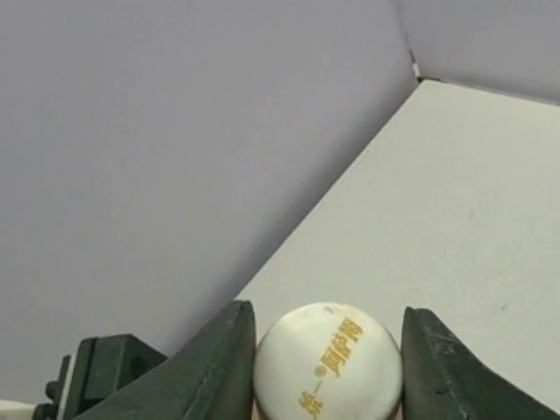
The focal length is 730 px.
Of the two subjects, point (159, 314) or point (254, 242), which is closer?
point (159, 314)

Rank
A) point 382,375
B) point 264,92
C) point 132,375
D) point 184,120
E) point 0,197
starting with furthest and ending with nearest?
point 264,92 > point 184,120 > point 0,197 > point 132,375 > point 382,375

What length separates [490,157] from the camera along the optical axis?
0.841 meters

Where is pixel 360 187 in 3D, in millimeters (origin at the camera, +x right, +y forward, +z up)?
(101, 893, 28)

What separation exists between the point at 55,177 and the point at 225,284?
0.257 meters

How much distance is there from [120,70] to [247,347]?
1.921 feet

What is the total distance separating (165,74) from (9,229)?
20.4 cm

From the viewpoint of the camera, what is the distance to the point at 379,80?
940 millimetres

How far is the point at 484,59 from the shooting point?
88.8 cm

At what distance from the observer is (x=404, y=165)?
0.887m

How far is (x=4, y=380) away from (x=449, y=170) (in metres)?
0.526

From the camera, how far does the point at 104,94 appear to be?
671 millimetres

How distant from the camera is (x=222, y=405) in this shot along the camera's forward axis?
10.3 centimetres

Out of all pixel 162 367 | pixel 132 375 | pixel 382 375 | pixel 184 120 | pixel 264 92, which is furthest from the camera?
pixel 264 92

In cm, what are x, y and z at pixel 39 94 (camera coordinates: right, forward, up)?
(-20.1, 63.0, 9.7)

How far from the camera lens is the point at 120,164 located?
0.704 meters

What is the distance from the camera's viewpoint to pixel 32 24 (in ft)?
1.999

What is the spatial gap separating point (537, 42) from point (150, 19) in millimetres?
432

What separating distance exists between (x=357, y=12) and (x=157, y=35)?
11.34 inches

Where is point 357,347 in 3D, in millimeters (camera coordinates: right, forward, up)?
(15, 133, -25)

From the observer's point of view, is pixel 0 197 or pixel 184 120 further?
pixel 184 120

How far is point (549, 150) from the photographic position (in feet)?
2.661

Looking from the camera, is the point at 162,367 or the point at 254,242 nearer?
the point at 162,367
